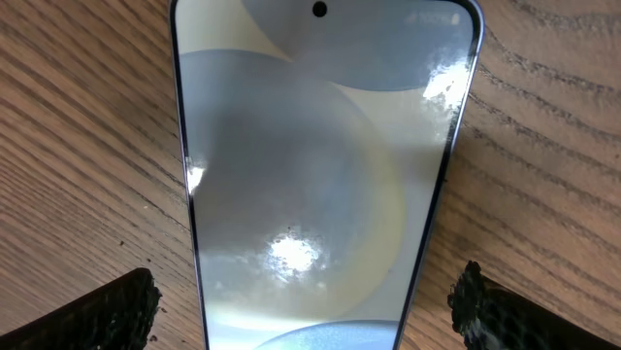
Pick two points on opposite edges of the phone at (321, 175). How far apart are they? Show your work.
Actual size ≈ 7.7 cm
Opposite edges: (185, 175), (444, 175)
Size in the image = 444 - 185 = 259 px
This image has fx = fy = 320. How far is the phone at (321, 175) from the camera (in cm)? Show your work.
Distance from the camera = focal length · actual size / size in the image = 320 · 7.7 / 259 = 9.5 cm
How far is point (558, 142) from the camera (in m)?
0.089
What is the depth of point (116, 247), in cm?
12.0
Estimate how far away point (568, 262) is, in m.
0.104
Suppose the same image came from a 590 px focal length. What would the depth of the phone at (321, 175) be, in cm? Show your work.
Distance from the camera = focal length · actual size / size in the image = 590 · 7.7 / 259 = 17.5 cm
